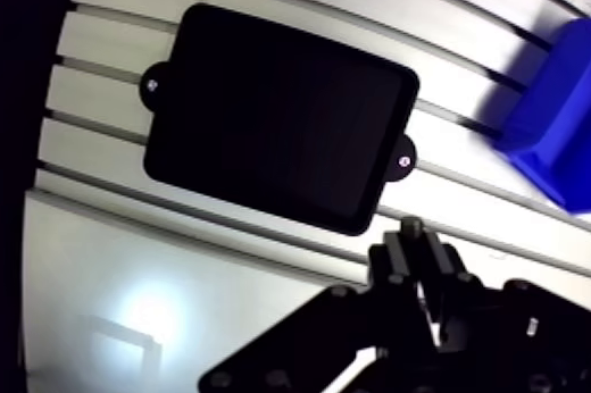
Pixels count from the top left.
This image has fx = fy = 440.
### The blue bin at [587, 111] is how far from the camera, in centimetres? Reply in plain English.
The z-distance from the camera to the blue bin at [587, 111] is 38.0 centimetres.

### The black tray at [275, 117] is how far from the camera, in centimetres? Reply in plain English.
The z-distance from the camera to the black tray at [275, 117] is 34.3 centimetres.

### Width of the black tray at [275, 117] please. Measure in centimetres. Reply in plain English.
Measured across, the black tray at [275, 117] comes to 15.0 centimetres.

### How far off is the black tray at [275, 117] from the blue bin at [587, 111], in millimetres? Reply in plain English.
The straight-line distance between the blue bin at [587, 111] and the black tray at [275, 117] is 306 millimetres.

